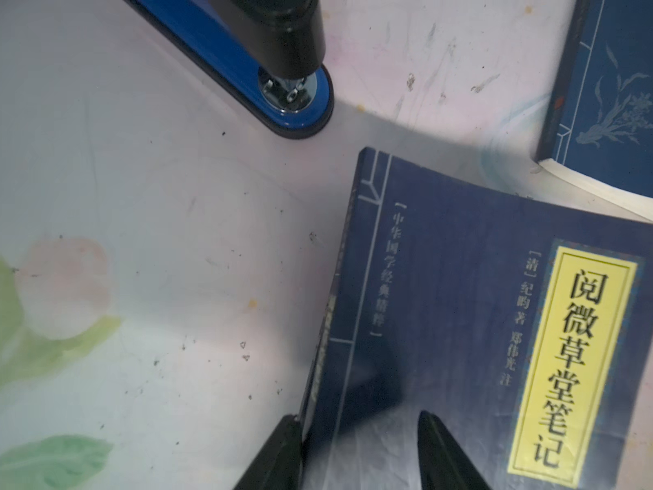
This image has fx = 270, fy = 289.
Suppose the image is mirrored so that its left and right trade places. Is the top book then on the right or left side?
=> Left
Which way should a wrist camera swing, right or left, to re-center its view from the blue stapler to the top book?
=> Right
